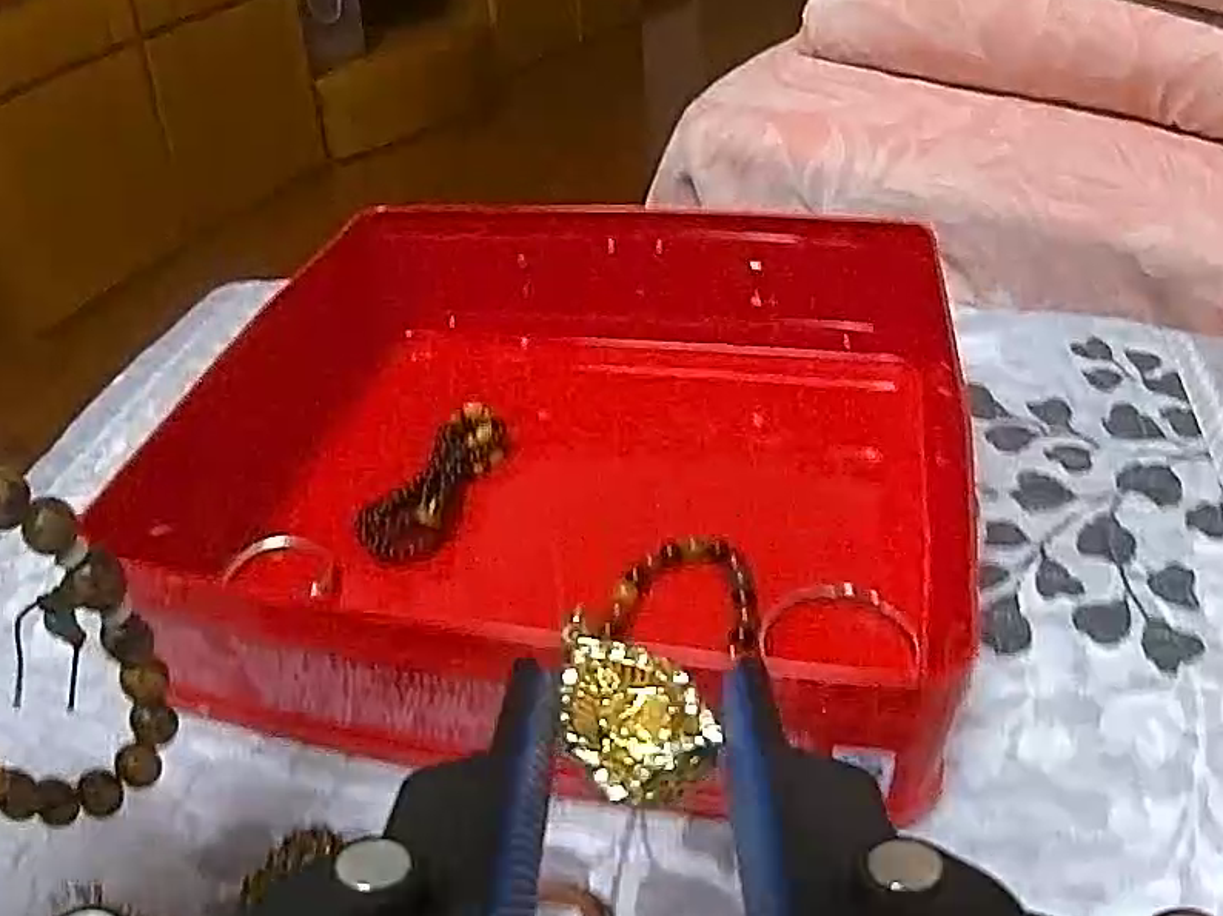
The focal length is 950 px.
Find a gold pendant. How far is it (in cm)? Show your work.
Position in the image: (638, 725)
Edges: (594, 785), (660, 656)
Apparent size = √((660 - 594)² + (785 - 656)²) = 145 px
True size ≈ 1.9 cm
Distance = focal length × true size / apparent size = 950 × 1.9 / 145 = 12.4 cm
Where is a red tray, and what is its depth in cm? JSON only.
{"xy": [750, 377], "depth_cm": 39.5}
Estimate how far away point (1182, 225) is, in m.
0.650
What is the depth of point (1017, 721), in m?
0.252
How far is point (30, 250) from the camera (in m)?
1.325
